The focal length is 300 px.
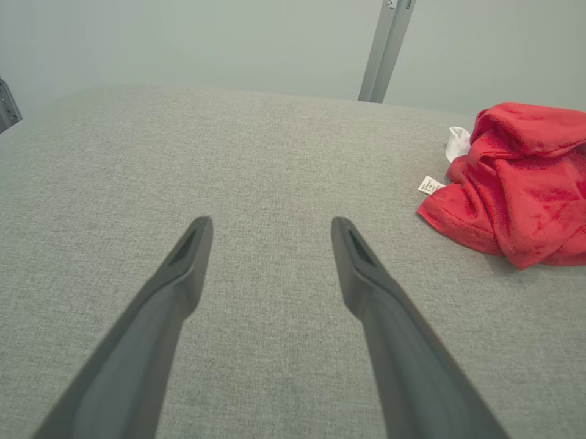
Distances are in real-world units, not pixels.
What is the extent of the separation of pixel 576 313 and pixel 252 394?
22.3 centimetres

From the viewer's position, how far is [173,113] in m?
0.339

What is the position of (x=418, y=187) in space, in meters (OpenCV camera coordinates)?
(0.115, -0.030, 0.286)

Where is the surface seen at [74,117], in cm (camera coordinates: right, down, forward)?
(-25.0, -11.8, 31.2)

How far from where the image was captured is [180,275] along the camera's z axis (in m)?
0.080

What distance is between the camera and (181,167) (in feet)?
0.868

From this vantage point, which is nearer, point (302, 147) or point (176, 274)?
point (176, 274)

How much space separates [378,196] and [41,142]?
33.5 cm

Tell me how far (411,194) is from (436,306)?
0.109 m

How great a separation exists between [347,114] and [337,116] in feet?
0.047

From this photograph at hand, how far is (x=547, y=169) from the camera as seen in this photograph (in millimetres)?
238

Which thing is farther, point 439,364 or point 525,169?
point 525,169

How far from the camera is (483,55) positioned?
687 millimetres

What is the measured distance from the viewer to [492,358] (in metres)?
0.185

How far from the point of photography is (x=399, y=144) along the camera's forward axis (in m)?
0.343

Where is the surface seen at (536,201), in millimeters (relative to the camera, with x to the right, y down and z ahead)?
(172, -13, 223)

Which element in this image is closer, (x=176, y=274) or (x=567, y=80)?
(x=176, y=274)

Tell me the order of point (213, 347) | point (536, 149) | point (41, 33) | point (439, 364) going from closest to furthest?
point (439, 364), point (213, 347), point (536, 149), point (41, 33)

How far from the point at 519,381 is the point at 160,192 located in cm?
27.1

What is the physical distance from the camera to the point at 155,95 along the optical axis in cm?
37.3

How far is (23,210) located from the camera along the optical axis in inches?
8.22

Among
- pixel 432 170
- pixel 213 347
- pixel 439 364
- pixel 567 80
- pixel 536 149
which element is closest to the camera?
pixel 439 364

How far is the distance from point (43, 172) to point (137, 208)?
108mm
